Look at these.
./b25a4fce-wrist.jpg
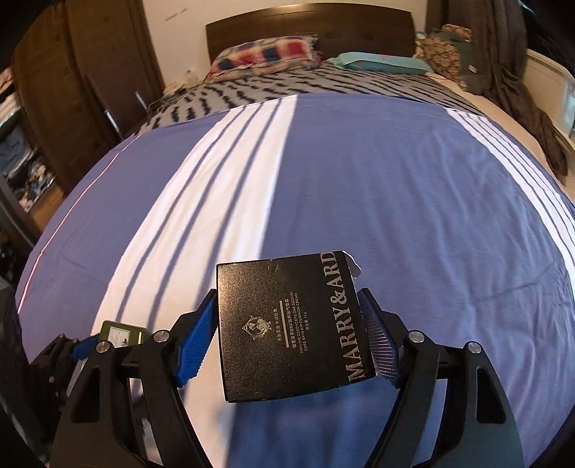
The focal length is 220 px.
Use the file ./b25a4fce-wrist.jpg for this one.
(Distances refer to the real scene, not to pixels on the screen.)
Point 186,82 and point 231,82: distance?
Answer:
~79.0 cm
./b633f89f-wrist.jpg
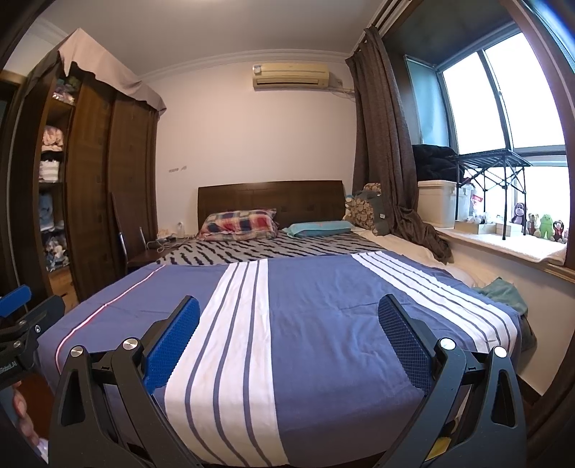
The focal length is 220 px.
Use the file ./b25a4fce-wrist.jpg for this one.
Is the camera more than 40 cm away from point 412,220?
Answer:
nope
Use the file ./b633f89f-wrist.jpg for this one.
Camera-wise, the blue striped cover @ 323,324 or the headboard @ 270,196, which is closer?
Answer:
the blue striped cover
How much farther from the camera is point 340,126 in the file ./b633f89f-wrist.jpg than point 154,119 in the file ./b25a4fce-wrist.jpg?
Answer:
136.8 cm
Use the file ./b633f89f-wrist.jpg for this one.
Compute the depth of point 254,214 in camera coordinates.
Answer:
~183.4 cm
